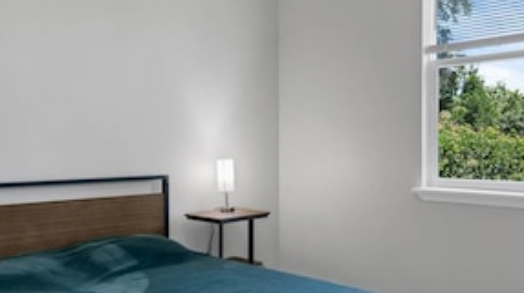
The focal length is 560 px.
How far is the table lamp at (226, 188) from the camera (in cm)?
363.3
